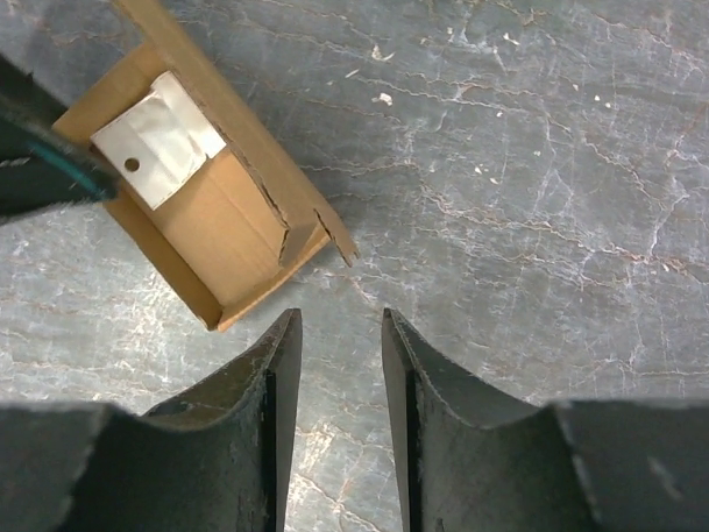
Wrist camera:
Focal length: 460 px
More than 8 cm between the camera and the spot at pixel [0, 149]?
[a] Yes [b] No
Answer:
a
Say how far the spot at pixel [191, 298] is from the spot at pixel [697, 197].
[a] 28.5 cm [b] 44.7 cm
Answer:
a
How far off is the spot at pixel [191, 298] from whoever took this picture?
[a] 11.9 cm [b] 100.3 cm [c] 24.3 cm [d] 49.3 cm
Answer:
c
What's the distance to the spot at pixel [1, 259] from the camera position?
[a] 90.2 cm [b] 24.9 cm [c] 171.5 cm [d] 47.4 cm
Answer:
b
how far away is the spot at pixel [1, 259] from the spot at pixel [0, 149]
[a] 4.3 cm [b] 12.4 cm [c] 7.3 cm
Answer:
b
Camera-to-spot at pixel [616, 107] range?
[a] 12.0 cm [b] 25.2 cm
Answer:
b
Is the spot at pixel [150, 401] nearer than 20 cm to the camera or not?
[a] Yes [b] No
Answer:
b
